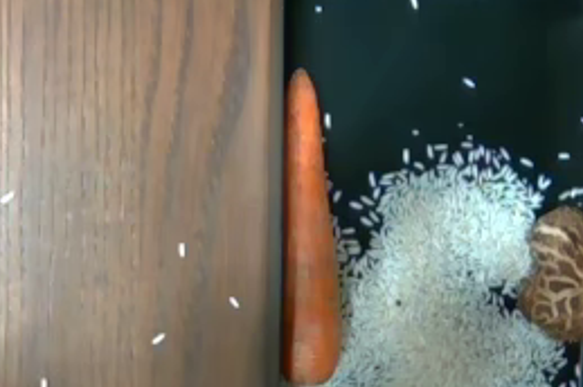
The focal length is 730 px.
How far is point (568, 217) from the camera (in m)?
0.343
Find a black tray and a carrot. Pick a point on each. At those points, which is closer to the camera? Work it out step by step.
Black tray: pixel (559, 34), depth ≈ 35.3 cm
Carrot: pixel (309, 257), depth ≈ 31.1 cm
Comparison: 31.1 < 35.3
Closer: carrot
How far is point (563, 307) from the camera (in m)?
0.338
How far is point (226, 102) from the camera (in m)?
0.323
